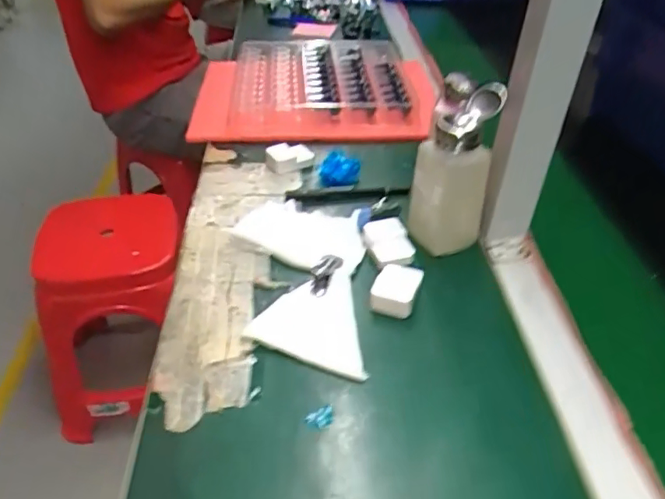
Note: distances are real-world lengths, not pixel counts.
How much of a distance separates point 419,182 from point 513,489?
0.877ft

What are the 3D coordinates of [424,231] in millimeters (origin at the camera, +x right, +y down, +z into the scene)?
(88, -17, 524)

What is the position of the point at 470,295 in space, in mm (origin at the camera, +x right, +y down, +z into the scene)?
(119, 40, 473)

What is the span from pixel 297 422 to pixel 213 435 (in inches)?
2.32

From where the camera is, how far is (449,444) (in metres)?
0.38

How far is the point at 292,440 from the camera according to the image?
38.2 cm

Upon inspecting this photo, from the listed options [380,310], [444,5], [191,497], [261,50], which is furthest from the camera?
[444,5]

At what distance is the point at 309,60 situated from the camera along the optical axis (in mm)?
779

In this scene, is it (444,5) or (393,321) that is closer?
(393,321)

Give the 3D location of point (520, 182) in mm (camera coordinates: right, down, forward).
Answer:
(169, -60, 495)

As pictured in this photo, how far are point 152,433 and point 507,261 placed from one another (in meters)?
0.35

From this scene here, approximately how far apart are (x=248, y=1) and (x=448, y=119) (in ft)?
2.60

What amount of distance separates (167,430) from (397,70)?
1.888ft

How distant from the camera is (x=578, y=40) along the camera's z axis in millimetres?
415

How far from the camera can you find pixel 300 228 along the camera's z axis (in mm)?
554

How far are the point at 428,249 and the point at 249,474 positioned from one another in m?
0.27

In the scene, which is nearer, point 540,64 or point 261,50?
point 540,64

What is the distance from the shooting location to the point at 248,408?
1.323 ft

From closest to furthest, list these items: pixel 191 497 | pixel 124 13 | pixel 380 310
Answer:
1. pixel 191 497
2. pixel 380 310
3. pixel 124 13

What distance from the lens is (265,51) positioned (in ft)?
2.76

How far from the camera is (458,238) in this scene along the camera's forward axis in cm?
52.1

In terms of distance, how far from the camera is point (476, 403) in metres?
0.40

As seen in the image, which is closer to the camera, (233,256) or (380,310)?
(380,310)
